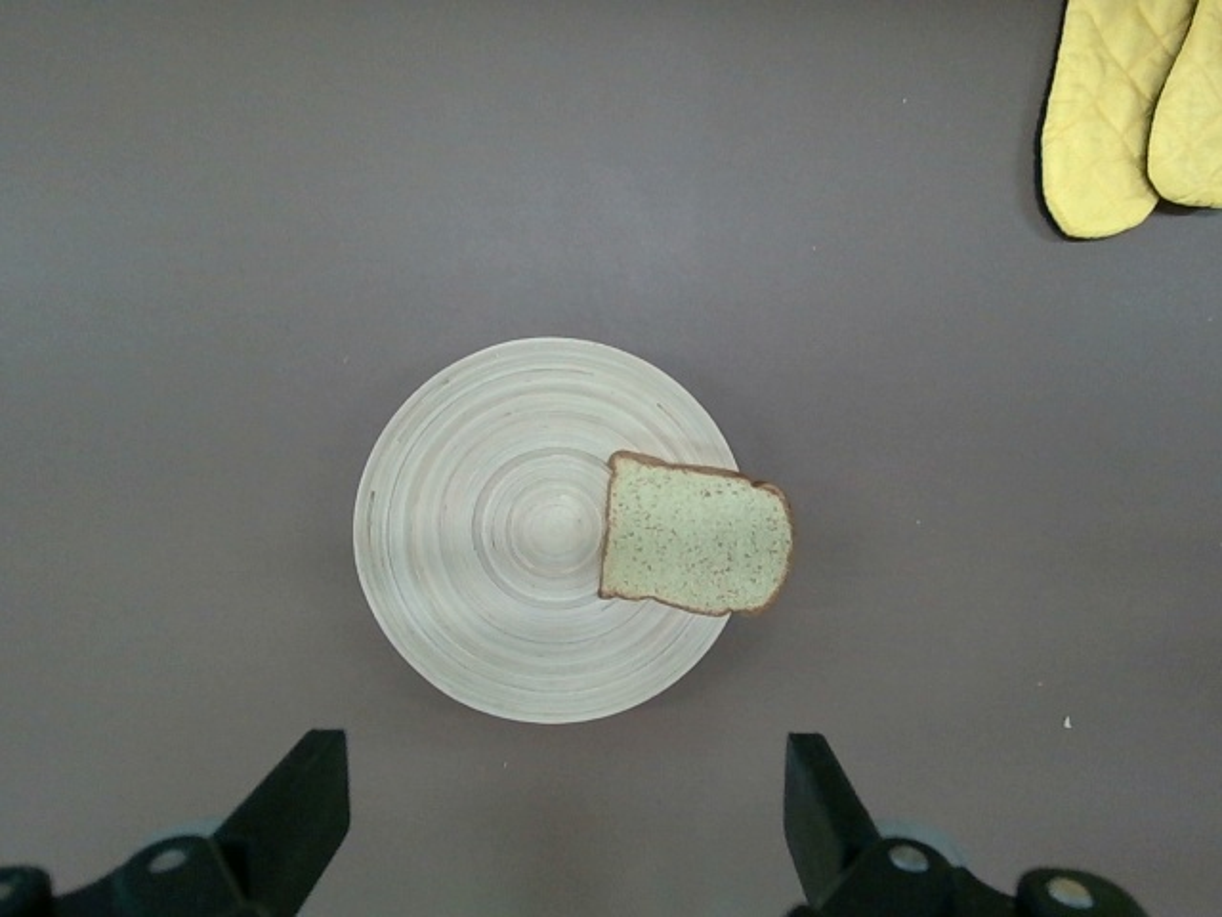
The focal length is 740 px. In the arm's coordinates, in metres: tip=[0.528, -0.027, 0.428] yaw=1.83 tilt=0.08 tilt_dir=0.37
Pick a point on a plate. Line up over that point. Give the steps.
Plate: pixel (482, 501)
Going straight down, the gripper lands at: (599, 459)
Gap right in the picture ≈ -0.092 m
Gap up in the picture ≈ -0.031 m
Picture right, in the arm's axes = (cos(yaw), sin(yaw)) = (cos(1.83), sin(1.83)) = (-0.256, 0.967)
Picture up, in the arm's axes = (-sin(yaw), cos(yaw)) = (-0.967, -0.256)
Move = gap right · picture right + gap up · picture up = -0.092 · (-0.256, 0.967) + (-0.031) · (-0.967, -0.256) = (0.054, -0.081) m
New position = tip + move = (0.528, -0.027) + (0.054, -0.081) = (0.582, -0.108) m
Distance to move = √(0.054² + (-0.081)²) = 0.097 m
Lined up before the move (within 0.02 m)? 0.097 ≥ 0.02, so no
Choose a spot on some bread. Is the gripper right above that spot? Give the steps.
Bread: pixel (697, 539)
Going straight down, the gripper lands at: (599, 459)
Gap right in the picture ≈ 0.072 m
Gap up in the picture ≈ -0.055 m
Picture right, in the arm's axes = (cos(yaw), sin(yaw)) = (cos(1.83), sin(1.83)) = (-0.256, 0.967)
Picture up, in the arm's axes = (-sin(yaw), cos(yaw)) = (-0.967, -0.256)
Move = gap right · picture right + gap up · picture up = 0.072 · (-0.256, 0.967) + (-0.055) · (-0.967, -0.256) = (0.035, 0.084) m
New position = tip + move = (0.528, -0.027) + (0.035, 0.084) = (0.563, 0.057) m
Distance to move = √(0.035² + 0.084²) = 0.091 m
Lined up (within 0.02 m)? 0.091 ≥ 0.02, so no
